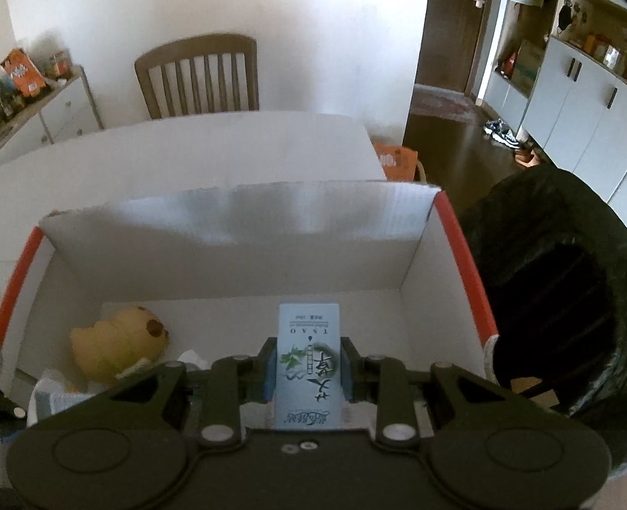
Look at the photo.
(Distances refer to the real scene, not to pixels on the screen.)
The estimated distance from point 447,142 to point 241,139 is 188.1 cm.
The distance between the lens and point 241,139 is 39.2 cm.
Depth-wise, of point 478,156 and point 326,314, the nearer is point 326,314.
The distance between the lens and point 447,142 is 185.9 cm.
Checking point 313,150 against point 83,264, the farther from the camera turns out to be point 313,150.
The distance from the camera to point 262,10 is 76.5 cm.
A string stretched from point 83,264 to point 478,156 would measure 216.3 cm.
